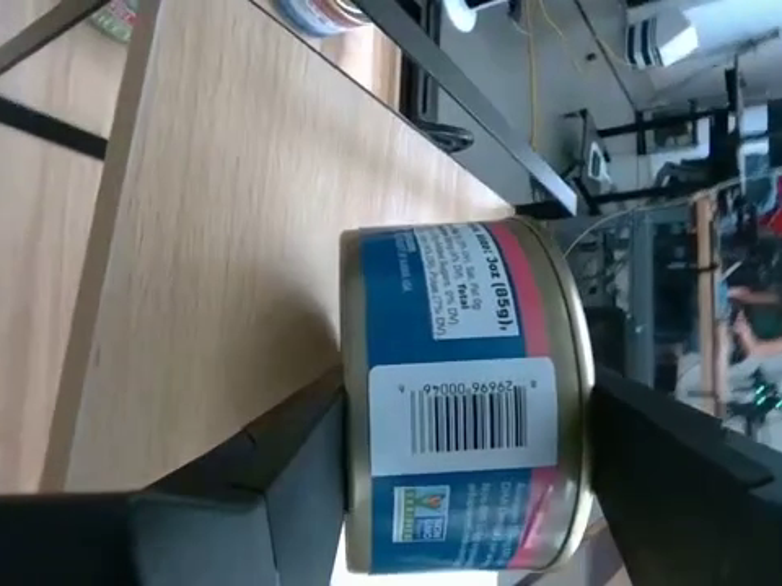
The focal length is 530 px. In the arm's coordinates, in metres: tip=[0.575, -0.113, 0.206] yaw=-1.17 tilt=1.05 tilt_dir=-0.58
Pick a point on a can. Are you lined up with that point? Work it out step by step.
Can: pixel (466, 399)
Where the gripper would land, going straight down: (266, 380)
Error right in the picture ~ -0.018 m (as if seen from straight overhead; perspective puts the point's pixel right of the landing spot)
Error up in the picture ~ -0.002 m
Picture right, in the arm's axes = (cos(yaw), sin(yaw)) = (cos(-1.17), sin(-1.17)) = (0.390, -0.921)
Picture up, in the arm's axes = (-sin(yaw), cos(yaw)) = (0.921, 0.390)
Move = error right * picture right + error up * picture up = -0.018 * (0.390, -0.921) + (-0.002) * (0.921, 0.390) = (-0.009, 0.016) m
Goal = tip + move = (0.575, -0.113) + (-0.009, 0.016) = (0.566, -0.097) m
Length of the move = sqrt((-0.009)**2 + 0.016**2) = 0.018 m
Lined up (within 0.02 m)? 0.018 < 0.02, so yes
